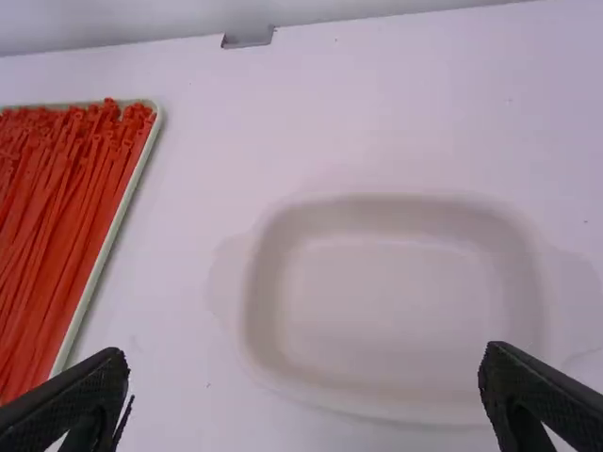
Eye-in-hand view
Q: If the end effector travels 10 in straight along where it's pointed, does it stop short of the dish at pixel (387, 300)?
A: No.
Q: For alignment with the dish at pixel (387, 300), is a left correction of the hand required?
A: No.
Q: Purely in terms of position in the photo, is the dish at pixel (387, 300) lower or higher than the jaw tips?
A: Higher.
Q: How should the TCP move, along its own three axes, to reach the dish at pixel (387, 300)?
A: Right 2.3 in, down 3.5 in, forward 5.7 in.
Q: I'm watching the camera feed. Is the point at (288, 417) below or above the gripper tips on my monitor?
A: Below.
